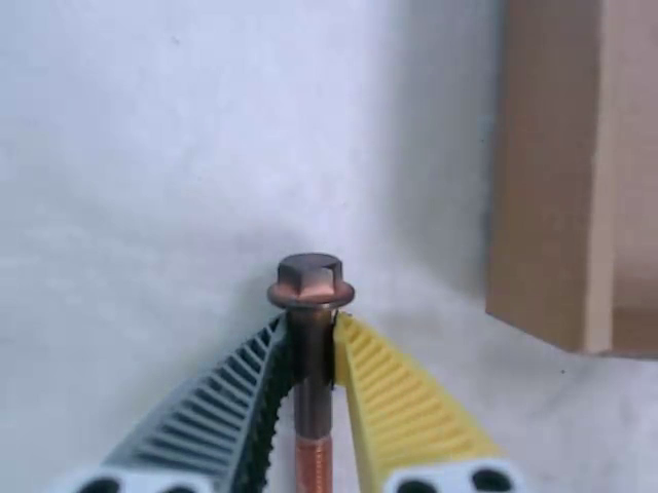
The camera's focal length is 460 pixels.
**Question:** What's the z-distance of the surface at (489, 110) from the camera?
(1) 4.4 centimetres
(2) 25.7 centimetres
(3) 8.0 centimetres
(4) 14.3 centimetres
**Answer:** (4)

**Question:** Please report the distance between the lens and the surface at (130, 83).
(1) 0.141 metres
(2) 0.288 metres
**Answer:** (1)

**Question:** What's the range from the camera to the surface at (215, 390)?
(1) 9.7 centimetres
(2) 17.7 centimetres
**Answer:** (1)

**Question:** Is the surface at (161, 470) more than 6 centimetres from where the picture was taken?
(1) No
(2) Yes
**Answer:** (2)

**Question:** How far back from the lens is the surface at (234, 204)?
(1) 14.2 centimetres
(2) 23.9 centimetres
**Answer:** (1)

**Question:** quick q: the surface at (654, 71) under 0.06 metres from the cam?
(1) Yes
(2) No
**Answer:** (2)

